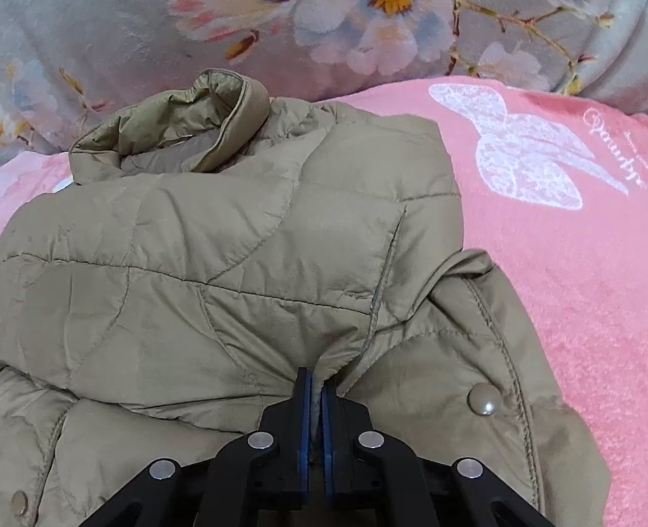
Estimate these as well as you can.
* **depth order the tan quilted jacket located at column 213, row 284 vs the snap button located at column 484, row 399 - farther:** The tan quilted jacket
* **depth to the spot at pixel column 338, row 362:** 11 cm
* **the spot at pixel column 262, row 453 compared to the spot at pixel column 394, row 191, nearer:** The spot at pixel column 262, row 453
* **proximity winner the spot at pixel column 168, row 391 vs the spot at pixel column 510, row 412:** The spot at pixel column 510, row 412
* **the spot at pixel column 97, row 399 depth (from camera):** 10 cm
